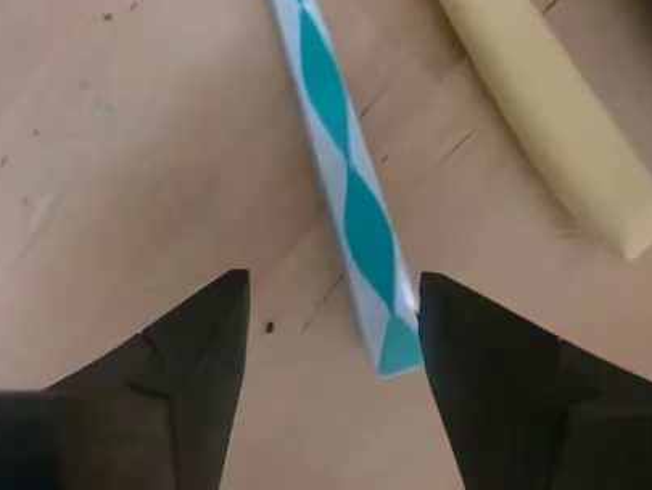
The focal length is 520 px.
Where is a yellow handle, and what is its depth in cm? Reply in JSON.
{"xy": [581, 157], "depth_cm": 12.1}
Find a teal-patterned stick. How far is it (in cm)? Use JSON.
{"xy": [374, 263], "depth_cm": 11.8}
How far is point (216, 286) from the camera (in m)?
0.095
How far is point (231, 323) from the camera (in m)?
0.083
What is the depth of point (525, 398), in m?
0.066
